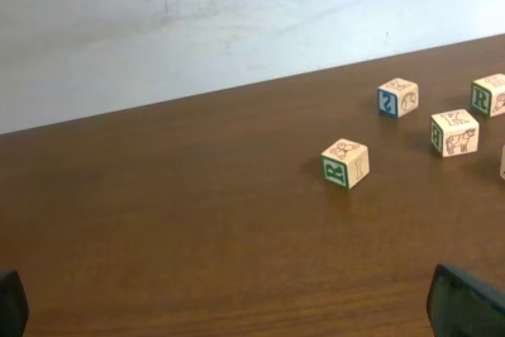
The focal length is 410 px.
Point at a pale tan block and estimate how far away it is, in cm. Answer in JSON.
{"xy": [346, 157], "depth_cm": 36.0}
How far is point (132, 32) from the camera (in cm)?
58.9
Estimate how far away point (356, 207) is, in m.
0.35
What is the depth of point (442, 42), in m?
0.58
